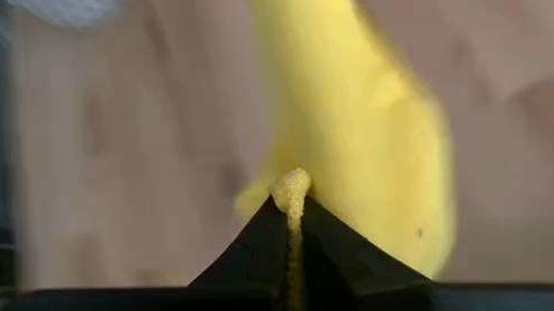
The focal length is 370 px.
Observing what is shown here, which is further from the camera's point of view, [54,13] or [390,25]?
[54,13]

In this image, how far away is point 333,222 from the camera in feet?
0.282

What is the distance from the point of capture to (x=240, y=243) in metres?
0.073

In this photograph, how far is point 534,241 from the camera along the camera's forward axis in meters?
0.218

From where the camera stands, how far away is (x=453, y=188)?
23.8 cm

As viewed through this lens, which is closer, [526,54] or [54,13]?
[526,54]

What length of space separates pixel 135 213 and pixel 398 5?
0.905 ft

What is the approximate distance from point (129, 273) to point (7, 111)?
0.275 meters

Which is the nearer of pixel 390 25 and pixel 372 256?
pixel 372 256

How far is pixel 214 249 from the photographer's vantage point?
288mm

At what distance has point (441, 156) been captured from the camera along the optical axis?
0.798 ft

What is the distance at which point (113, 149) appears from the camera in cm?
34.6

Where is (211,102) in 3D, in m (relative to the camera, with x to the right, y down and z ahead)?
(-0.058, -0.046, 0.317)

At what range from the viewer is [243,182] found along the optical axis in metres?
0.291

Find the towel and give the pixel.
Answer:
(342, 113)

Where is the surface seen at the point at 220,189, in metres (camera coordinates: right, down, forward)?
(-0.046, 0.028, 0.296)

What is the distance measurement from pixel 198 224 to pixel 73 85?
0.228 meters

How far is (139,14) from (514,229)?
0.373m
